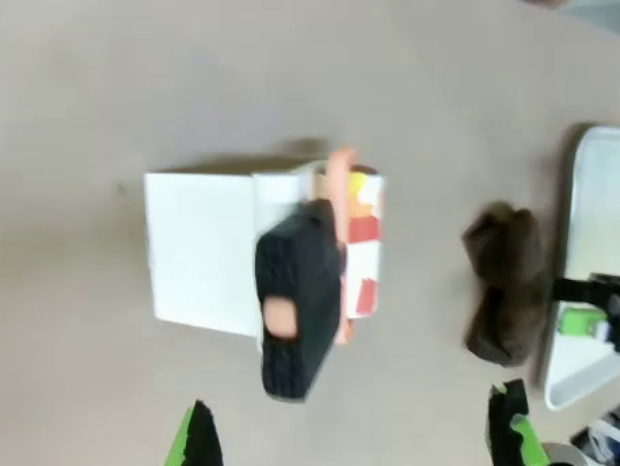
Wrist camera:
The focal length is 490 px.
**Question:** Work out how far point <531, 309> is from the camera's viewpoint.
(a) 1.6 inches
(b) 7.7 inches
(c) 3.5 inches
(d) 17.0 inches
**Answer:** (d)

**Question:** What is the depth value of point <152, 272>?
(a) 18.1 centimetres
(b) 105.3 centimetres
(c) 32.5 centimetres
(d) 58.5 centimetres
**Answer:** (c)

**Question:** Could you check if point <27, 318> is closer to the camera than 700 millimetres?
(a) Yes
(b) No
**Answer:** (a)

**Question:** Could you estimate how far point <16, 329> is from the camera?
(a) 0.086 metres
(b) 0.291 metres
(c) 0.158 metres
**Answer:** (b)

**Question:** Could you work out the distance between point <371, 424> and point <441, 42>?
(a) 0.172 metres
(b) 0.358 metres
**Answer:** (b)

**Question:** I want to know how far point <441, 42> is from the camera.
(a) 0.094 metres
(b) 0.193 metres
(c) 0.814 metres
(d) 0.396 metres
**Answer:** (d)

